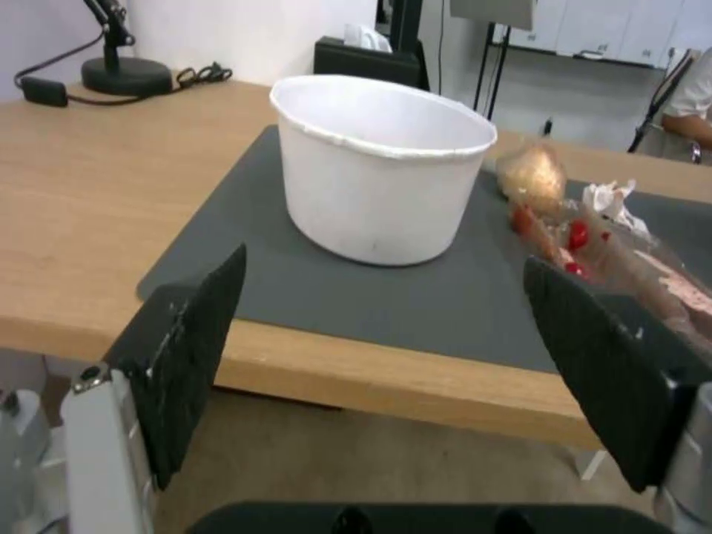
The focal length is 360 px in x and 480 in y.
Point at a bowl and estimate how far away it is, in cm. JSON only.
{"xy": [378, 167], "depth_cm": 28.3}
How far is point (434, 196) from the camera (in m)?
0.309
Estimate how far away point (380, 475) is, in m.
1.061
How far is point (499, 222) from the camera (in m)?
0.437
